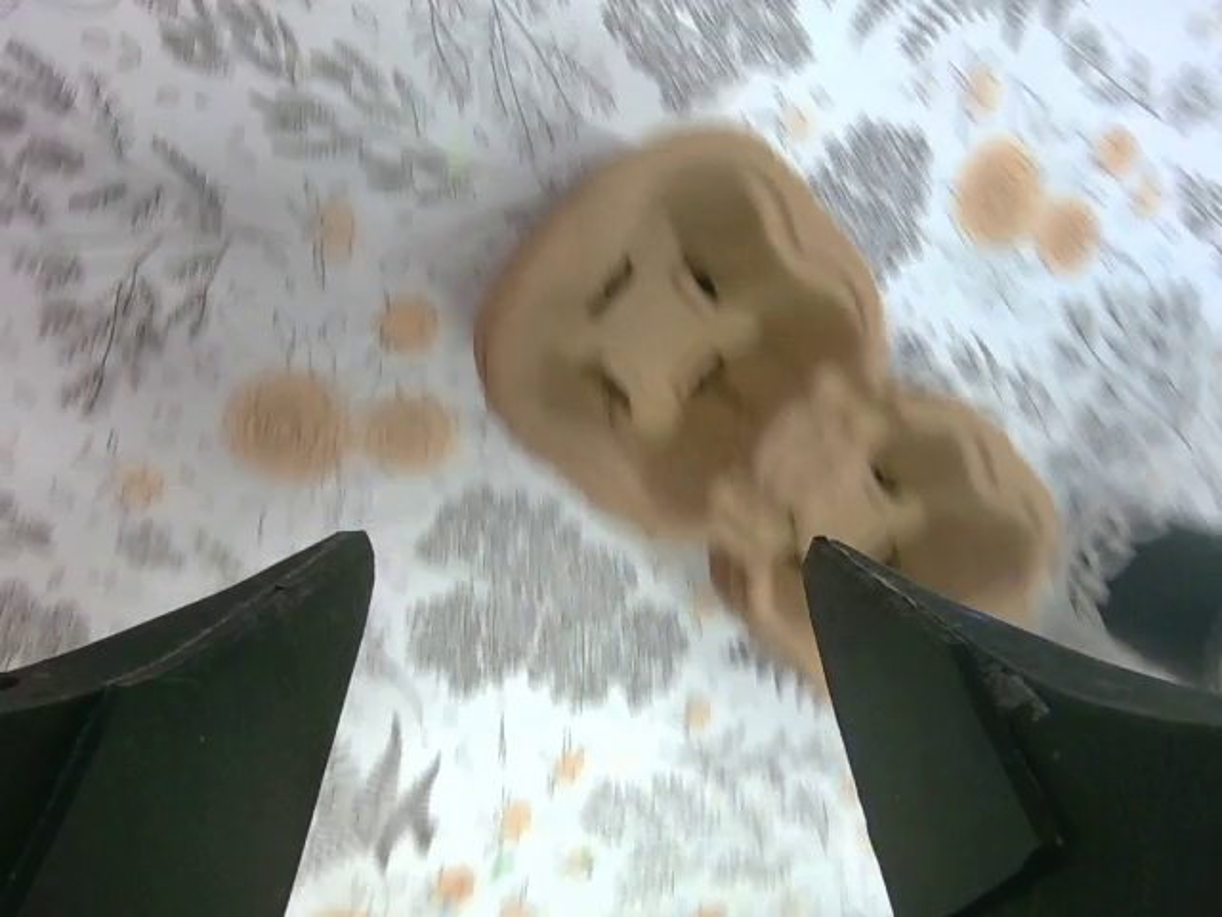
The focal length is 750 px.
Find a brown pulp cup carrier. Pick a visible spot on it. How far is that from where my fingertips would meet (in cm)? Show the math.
Where the fingertips would meet: pixel (589, 556), depth ≈ 14.9 cm
Brown pulp cup carrier: pixel (676, 300), depth ≈ 24.4 cm
Ahead = object depth − fingertip depth = 24.4 − 14.9 = 9.5 cm
Right of the fingertips ≈ 2.8 cm
Down from the fingertips ≈ -7.2 cm
Distance = √(ahead² + right² + down²) = √(9.5² + 2.8² + (-7.2)²) = 12.2 cm
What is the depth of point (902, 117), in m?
0.280
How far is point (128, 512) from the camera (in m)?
0.253
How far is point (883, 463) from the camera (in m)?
0.277
